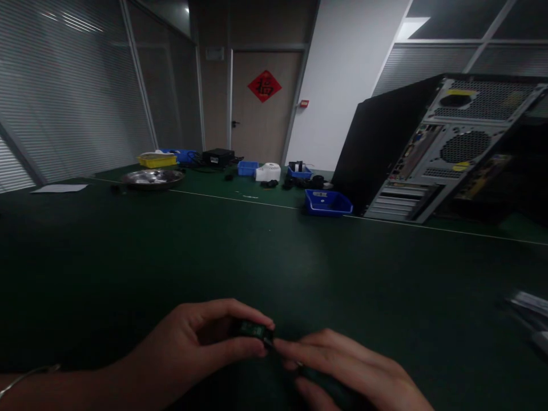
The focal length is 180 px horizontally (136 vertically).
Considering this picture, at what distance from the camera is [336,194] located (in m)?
0.595

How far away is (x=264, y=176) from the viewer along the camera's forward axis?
0.748 meters

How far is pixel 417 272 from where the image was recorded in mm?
624

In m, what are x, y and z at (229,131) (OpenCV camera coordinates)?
(-0.798, -1.773, 3.015)

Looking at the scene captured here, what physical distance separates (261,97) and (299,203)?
9.877ft

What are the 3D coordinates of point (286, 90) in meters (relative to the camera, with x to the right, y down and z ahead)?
(0.183, -2.232, 2.476)

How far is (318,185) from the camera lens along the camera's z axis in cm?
74.8

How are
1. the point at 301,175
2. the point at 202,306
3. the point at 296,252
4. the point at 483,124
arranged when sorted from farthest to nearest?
the point at 301,175
the point at 296,252
the point at 483,124
the point at 202,306

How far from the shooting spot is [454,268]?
0.636 metres

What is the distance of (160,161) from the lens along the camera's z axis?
825 millimetres

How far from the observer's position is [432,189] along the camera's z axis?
1.594 ft

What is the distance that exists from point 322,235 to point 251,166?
0.570 meters

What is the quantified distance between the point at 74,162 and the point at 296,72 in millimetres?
2935

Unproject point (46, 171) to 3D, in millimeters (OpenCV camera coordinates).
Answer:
(-1895, -379, 1298)

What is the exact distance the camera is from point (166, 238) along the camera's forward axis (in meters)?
0.557

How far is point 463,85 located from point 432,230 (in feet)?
1.616

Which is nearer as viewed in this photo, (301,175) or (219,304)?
(219,304)

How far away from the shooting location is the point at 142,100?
171.9cm

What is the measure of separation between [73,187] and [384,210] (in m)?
0.991

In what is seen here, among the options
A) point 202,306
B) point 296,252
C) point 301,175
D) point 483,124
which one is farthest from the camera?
point 301,175

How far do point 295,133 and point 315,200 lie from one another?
2.771 meters

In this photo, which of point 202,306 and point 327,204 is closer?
point 202,306
